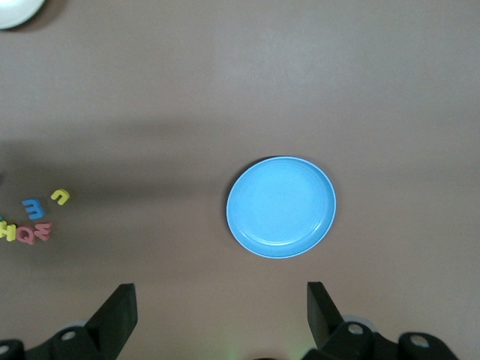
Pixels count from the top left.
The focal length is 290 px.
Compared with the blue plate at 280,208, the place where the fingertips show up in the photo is lower.
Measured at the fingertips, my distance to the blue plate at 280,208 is 0.383 meters.
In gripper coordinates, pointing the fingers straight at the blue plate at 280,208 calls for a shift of 0.087 meters to the right and 0.033 meters down.
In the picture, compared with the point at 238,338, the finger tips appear higher.
